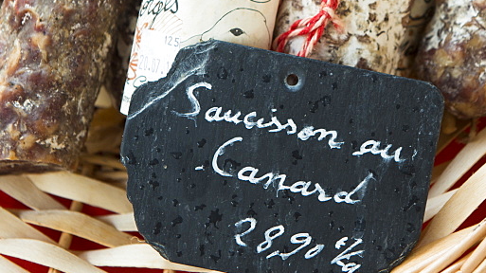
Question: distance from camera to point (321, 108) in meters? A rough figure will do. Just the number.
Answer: 0.43

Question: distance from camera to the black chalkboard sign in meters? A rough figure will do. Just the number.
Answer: 0.43

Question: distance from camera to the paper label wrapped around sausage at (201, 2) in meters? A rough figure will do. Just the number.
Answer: 0.44

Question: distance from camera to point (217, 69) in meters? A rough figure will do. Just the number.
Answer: 0.43

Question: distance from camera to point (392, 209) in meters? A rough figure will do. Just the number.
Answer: 0.43

